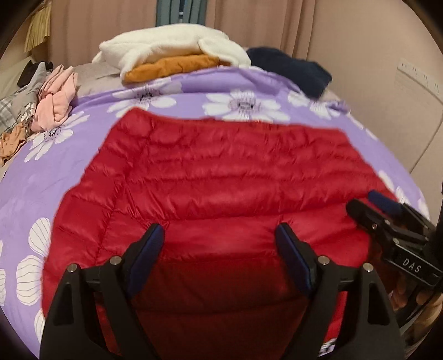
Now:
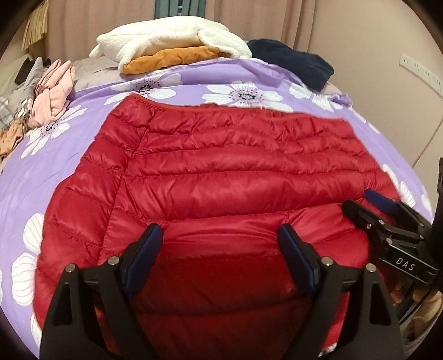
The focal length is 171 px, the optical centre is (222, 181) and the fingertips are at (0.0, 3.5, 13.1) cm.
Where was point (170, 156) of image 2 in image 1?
[170, 165]
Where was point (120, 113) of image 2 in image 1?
[122, 126]
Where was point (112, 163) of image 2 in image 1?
[114, 172]
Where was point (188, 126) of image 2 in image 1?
[187, 140]
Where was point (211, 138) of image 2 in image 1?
[208, 150]
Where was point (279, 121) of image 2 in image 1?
[274, 134]
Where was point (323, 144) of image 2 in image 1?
[316, 154]
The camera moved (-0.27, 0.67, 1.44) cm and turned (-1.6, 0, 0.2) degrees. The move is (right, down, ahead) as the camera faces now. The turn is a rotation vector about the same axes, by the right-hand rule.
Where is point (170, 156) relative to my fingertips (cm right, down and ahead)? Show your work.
Match in image 1: (170, 165)
Lens distortion: small
Corrected for the turn = (170, 165) rotated by (1.6, 0, -0.2) degrees = (170, 160)
Disparity in y = 160 - 156 = 4 px, too small to triangulate
Depth ≈ 13.7 cm
Right of the camera ≈ -4.3 cm
Down from the camera ≈ -2.2 cm
From the fingertips = (right, down, depth) - fingertips = (-4.3, -2.2, 13.7) - (0.0, 3.5, 13.1) = (-4.3, -5.7, 0.6) cm
Between the fingers? no
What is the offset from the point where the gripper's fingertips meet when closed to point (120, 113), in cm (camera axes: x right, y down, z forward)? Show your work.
Match in image 1: (122, 126)
Lens distortion: too large to triangulate
Depth ≈ 15.5 cm
Right of the camera ≈ -11.5 cm
Down from the camera ≈ -7.7 cm
From the fingertips = (right, down, depth) - fingertips = (-11.5, -7.7, 15.5) - (0.0, 3.5, 13.1) = (-11.5, -11.2, 2.4) cm
Between the fingers? no
